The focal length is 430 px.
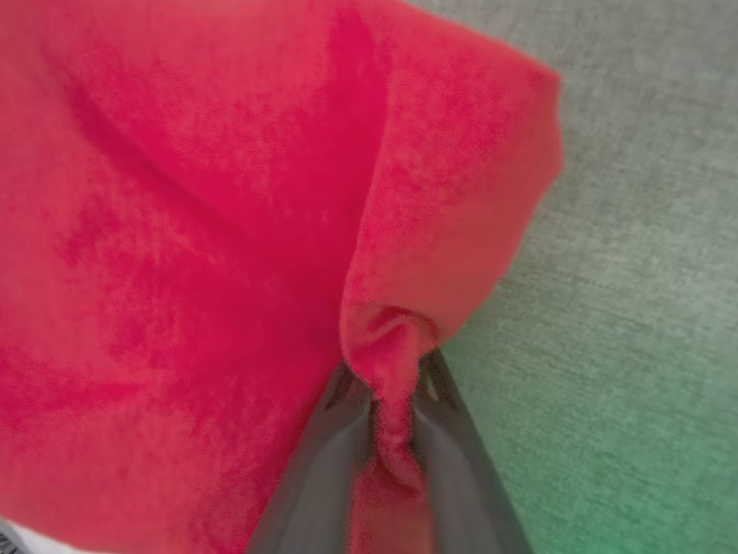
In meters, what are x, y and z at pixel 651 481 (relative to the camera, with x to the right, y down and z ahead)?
(0.051, 0.037, 0.075)

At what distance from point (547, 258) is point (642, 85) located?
0.116 feet

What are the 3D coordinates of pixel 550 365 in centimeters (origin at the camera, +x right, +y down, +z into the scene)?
(3.4, 1.7, 8.0)

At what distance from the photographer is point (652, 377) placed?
0.245ft

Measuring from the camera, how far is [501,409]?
0.083 m

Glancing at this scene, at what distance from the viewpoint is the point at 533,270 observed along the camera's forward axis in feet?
0.265

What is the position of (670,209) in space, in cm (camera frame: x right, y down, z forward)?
(5.3, -1.2, 7.3)

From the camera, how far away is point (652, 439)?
7.5 centimetres

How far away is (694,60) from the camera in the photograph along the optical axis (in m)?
0.071

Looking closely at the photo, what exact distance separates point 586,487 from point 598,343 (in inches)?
1.08

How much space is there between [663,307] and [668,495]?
0.034 m

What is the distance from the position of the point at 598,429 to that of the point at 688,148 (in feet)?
0.174

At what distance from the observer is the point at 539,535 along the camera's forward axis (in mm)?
82

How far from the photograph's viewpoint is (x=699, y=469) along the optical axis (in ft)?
0.239

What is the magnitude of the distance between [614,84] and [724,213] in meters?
0.030

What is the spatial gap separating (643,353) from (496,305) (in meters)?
0.027

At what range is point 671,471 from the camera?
7.4cm

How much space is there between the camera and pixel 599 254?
77 millimetres
